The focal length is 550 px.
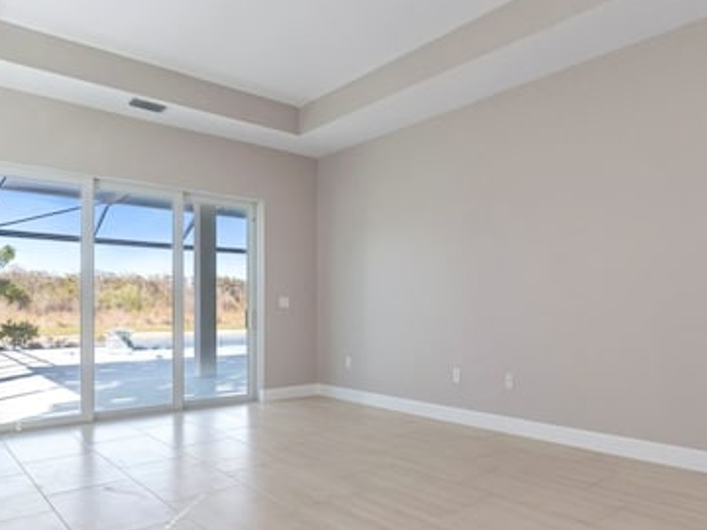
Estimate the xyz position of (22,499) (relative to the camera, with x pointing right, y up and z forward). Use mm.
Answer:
(-1855, -1353, 3348)

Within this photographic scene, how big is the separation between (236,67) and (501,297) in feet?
10.4

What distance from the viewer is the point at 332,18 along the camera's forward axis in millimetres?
4399

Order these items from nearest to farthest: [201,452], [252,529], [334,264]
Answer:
[252,529], [201,452], [334,264]

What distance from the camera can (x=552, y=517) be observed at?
268cm

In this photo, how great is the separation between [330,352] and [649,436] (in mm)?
4032

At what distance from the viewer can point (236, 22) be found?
4.55m

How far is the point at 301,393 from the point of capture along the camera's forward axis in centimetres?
684

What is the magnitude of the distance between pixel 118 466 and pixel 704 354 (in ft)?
13.3

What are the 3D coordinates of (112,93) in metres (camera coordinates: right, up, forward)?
(-2.02, 1.46, 5.27)

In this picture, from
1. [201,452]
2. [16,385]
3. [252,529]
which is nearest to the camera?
[252,529]

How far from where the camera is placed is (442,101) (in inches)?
203

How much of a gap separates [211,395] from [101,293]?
1595mm

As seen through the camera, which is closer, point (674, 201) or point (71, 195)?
point (674, 201)

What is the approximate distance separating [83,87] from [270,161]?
2114 mm

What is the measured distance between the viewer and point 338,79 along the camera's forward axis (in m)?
5.53

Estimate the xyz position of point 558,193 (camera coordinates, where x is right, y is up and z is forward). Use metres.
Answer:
(1.68, 0.58, 4.36)

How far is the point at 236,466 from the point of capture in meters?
3.88

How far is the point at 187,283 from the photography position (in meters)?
6.29

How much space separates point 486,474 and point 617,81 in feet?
9.82

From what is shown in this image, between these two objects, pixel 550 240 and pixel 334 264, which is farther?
pixel 334 264

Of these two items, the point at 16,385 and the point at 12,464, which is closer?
the point at 12,464

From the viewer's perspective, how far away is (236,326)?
663 centimetres
